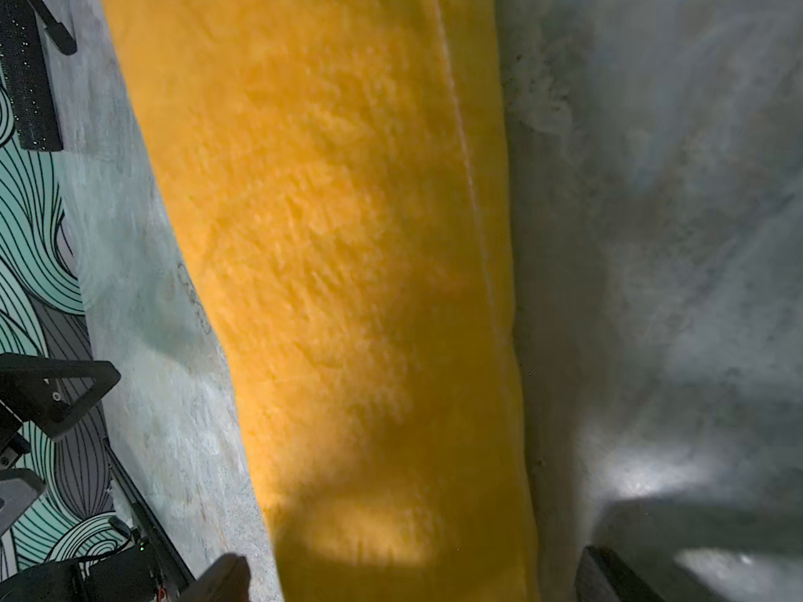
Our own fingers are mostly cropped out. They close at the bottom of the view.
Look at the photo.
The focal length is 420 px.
**Please give the three-axis offset from the jaws to the pillowcase at (347, 290).**
1.0 cm to the left, then 6.1 cm up, then 0.9 cm forward

